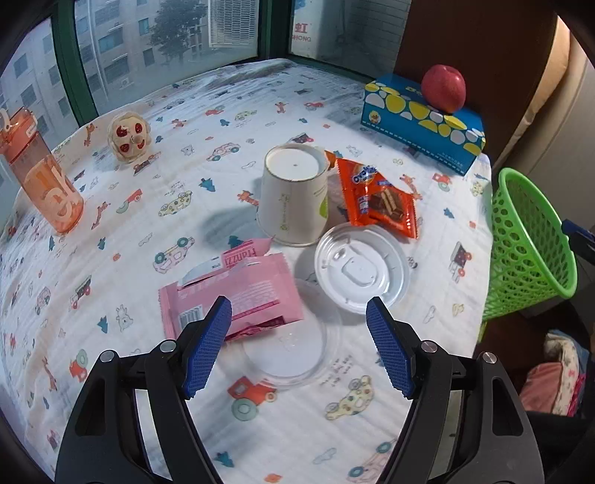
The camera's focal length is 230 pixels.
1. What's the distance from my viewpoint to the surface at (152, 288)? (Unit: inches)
7.8 in
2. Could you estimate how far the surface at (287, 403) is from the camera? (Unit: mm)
153 mm
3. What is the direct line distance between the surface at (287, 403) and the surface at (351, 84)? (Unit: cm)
67.2 cm
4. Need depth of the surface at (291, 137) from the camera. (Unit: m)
0.339 m
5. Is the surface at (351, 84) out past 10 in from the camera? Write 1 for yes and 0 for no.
1
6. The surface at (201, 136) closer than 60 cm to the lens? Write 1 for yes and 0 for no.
1
